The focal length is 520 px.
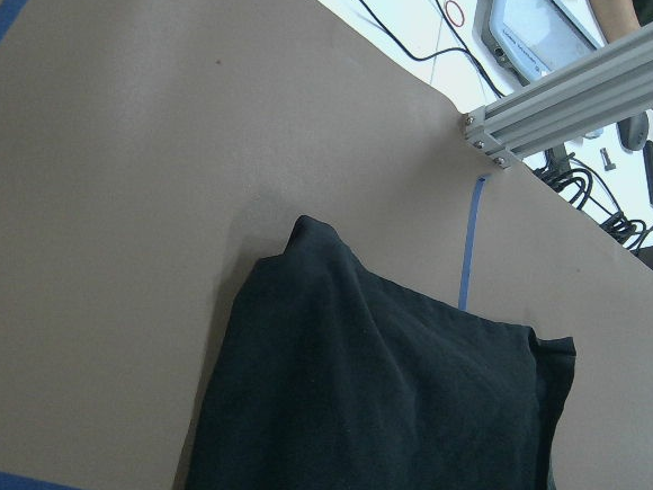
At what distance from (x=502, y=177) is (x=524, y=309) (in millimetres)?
138

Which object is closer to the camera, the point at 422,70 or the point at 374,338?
the point at 374,338

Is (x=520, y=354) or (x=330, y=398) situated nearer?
(x=330, y=398)

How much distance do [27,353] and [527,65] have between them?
0.775 m

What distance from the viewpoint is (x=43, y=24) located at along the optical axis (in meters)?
0.303

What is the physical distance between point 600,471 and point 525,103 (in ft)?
1.256

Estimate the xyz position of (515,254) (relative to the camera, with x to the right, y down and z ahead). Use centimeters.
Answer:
(19.2, 0.9, 53.9)

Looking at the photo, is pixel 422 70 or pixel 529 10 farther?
pixel 529 10

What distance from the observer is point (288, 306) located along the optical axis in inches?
13.18

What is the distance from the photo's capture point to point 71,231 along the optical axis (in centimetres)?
28.7

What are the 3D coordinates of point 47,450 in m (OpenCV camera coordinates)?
(-0.139, 0.102, 0.258)

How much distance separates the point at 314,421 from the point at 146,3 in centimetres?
29.6

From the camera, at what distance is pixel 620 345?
2.055 ft

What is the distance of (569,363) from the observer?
0.509 meters

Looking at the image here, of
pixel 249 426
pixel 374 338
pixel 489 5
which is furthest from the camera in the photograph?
pixel 489 5

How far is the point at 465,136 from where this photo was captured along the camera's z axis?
1.718ft

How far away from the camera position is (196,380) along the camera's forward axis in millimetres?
315

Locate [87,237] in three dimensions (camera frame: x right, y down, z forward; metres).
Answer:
(-0.134, -0.004, 0.291)

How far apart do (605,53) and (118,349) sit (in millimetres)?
420

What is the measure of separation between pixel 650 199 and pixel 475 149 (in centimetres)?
69.7

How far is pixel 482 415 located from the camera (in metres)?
0.439

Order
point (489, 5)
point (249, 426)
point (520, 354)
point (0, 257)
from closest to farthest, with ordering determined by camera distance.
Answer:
1. point (0, 257)
2. point (249, 426)
3. point (520, 354)
4. point (489, 5)

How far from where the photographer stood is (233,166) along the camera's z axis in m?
0.360
